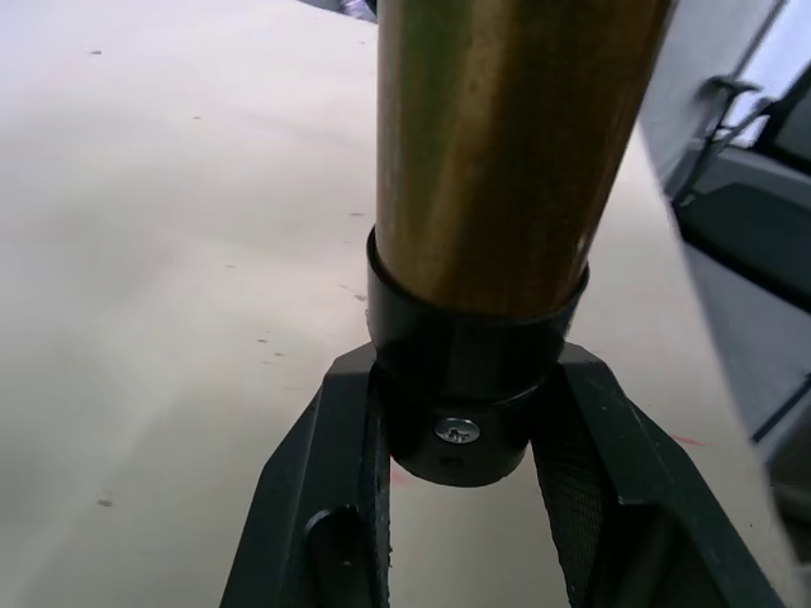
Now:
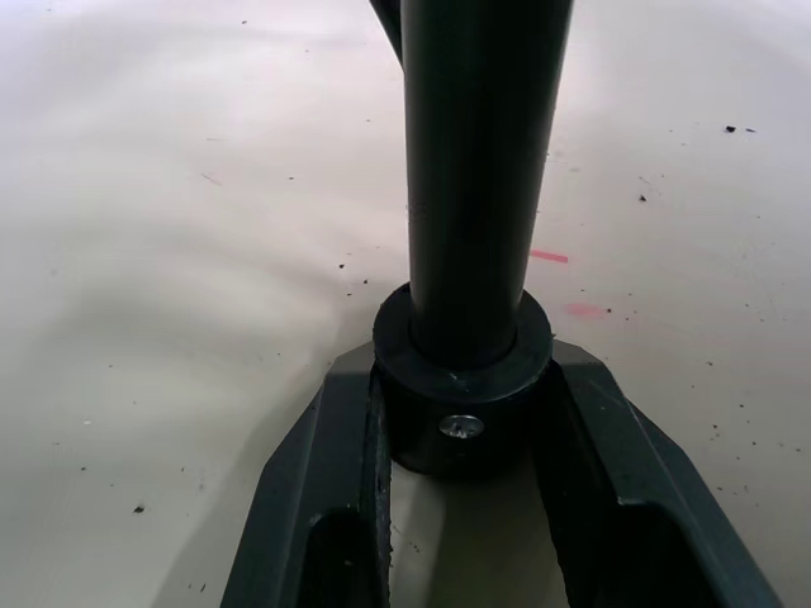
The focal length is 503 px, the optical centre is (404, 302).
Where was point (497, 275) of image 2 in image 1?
on the gripper
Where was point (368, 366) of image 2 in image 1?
on the gripper
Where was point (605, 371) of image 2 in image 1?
on the gripper
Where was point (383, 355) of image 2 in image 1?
on the gripper
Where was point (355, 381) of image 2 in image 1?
on the gripper
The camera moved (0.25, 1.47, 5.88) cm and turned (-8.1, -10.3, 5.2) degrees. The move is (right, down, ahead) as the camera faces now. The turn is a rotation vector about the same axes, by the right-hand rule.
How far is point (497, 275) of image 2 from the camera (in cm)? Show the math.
In image 1: it moves with the camera, so can't triangulate
Estimated depth ≈ 6.5 cm
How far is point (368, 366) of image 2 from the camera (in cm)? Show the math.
In image 1: it moves with the camera, so can't triangulate
Estimated depth ≈ 7.8 cm
